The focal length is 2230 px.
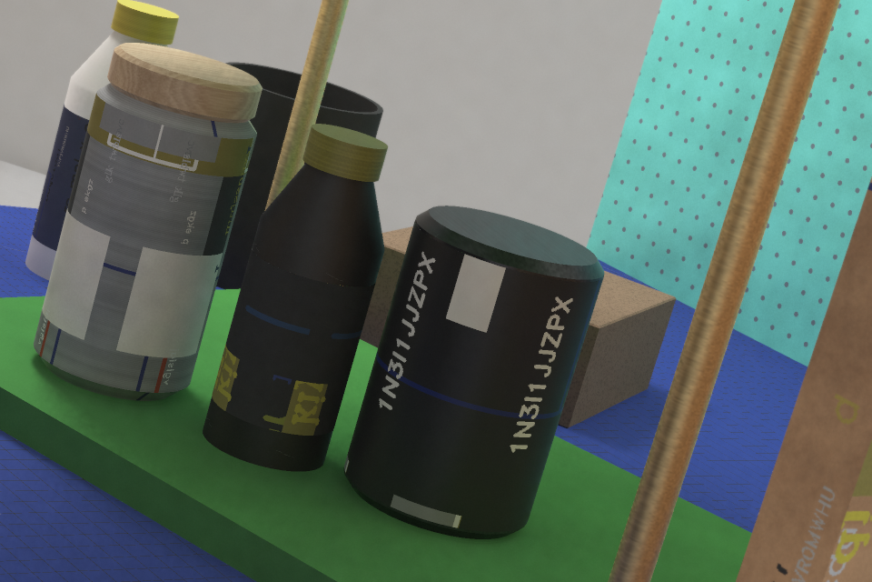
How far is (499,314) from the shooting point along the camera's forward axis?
0.808 metres

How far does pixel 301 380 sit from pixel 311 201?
0.222 feet

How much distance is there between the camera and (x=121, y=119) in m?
0.850

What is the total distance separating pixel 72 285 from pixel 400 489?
0.154 m

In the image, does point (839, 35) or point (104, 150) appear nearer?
point (104, 150)

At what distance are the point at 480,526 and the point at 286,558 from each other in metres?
0.092

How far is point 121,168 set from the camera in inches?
33.54

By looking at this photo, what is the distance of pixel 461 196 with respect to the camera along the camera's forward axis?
4526mm

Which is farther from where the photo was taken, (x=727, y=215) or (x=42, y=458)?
(x=42, y=458)

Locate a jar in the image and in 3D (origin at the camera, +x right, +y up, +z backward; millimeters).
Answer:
(148, 223), at (-110, 26, -854)

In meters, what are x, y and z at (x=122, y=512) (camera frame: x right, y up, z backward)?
(-0.113, -0.080, -0.805)

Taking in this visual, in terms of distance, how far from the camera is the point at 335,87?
1.197 m

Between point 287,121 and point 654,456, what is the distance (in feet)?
1.591

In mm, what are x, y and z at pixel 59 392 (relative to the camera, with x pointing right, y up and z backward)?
(-146, -39, -865)

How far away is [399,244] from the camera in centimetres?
111.0

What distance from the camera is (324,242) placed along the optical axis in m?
0.829

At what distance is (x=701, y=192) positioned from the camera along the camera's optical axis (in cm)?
142.0

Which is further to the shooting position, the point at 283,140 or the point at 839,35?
the point at 839,35
